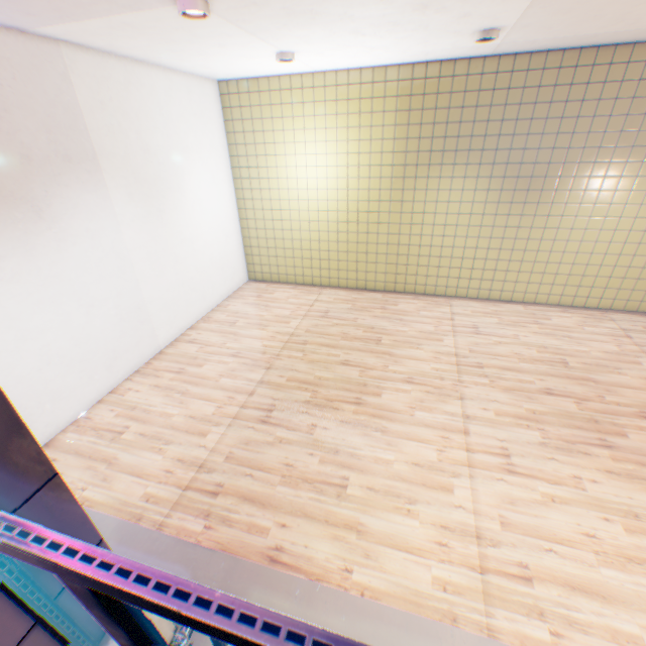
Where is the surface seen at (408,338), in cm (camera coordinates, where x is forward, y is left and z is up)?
(607, -160, -29)

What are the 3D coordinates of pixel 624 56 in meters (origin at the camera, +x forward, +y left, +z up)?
(4.96, -4.63, 4.10)

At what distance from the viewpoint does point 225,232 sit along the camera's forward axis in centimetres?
753

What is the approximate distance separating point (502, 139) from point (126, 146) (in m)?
6.31

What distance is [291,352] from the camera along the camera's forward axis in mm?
5789

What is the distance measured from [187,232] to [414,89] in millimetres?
4979

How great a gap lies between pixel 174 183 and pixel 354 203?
3619 millimetres

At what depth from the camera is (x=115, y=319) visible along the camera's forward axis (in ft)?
16.2

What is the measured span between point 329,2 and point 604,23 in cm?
350

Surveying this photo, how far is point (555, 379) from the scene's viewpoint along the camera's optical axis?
4.95 metres

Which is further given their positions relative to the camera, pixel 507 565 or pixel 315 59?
pixel 315 59

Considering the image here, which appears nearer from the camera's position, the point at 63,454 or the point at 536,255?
the point at 63,454

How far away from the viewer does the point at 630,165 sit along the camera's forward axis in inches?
219

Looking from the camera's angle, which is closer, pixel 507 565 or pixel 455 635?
pixel 455 635

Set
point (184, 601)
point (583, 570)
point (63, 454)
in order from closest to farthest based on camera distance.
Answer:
point (184, 601)
point (583, 570)
point (63, 454)

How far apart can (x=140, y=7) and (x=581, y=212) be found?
286 inches

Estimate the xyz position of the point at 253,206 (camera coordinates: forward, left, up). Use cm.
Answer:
(778, 166, 281)

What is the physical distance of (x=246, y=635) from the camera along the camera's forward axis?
0.74m

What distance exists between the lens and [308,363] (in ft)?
18.0

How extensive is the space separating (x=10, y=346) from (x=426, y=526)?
4.90 metres

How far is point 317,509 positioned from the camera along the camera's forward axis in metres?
3.32

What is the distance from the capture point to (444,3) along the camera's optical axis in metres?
3.11

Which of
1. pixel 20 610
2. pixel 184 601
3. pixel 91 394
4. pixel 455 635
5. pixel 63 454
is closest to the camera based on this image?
pixel 184 601
